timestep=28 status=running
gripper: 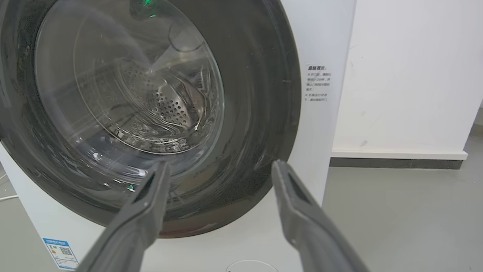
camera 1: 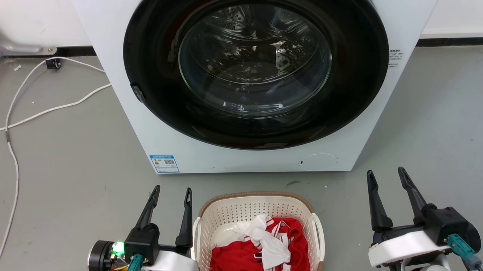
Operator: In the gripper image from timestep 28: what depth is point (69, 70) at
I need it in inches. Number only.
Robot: 16.0
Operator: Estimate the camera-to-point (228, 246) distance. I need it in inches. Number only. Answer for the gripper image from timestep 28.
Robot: 19.9
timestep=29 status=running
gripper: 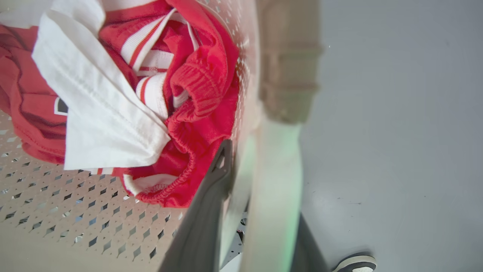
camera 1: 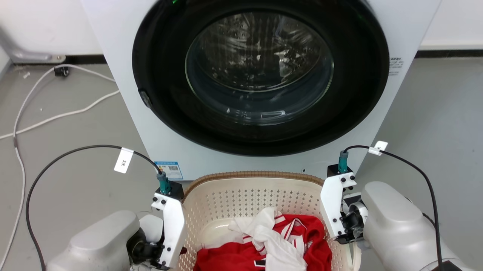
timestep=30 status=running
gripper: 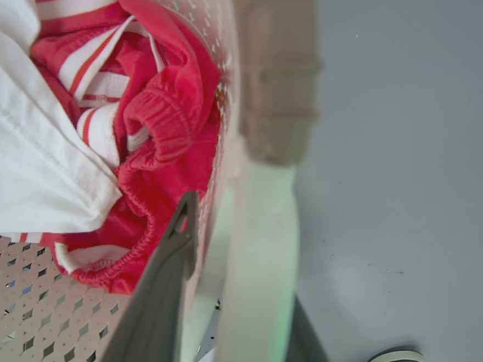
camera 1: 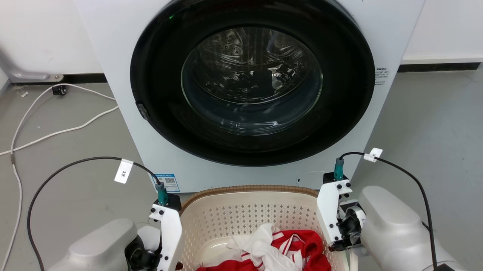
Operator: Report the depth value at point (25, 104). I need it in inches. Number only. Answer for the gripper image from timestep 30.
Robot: 5.0
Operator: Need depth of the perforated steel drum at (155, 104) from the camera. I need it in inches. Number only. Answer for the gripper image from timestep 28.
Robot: 17.2
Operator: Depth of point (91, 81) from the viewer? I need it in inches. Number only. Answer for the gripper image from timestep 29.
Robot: 3.9
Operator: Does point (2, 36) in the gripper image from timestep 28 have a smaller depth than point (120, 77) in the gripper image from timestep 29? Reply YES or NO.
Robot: NO
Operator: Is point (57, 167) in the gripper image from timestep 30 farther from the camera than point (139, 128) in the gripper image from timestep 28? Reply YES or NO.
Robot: NO
